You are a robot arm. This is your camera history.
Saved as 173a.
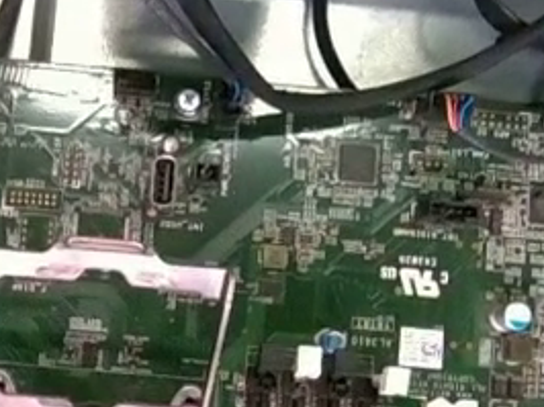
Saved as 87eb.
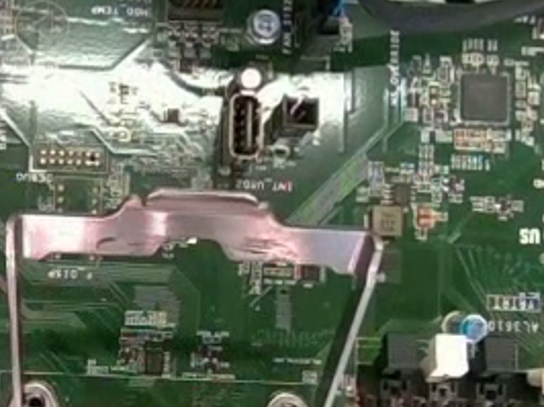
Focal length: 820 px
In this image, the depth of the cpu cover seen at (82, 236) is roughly 0.13 metres.
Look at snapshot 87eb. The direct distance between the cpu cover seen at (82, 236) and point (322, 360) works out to 0.08 metres.
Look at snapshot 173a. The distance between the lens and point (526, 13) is 0.29 metres.
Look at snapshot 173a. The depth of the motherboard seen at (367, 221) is 0.25 metres.
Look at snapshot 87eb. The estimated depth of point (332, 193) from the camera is 0.19 metres.
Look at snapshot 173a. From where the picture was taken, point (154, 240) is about 0.24 metres away.
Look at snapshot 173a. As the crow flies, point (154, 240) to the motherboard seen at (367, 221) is 0.06 metres.
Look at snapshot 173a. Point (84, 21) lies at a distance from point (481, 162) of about 0.13 metres.
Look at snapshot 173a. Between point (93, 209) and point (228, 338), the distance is 0.05 metres.
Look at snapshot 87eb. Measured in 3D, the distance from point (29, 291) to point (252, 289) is 0.05 metres.
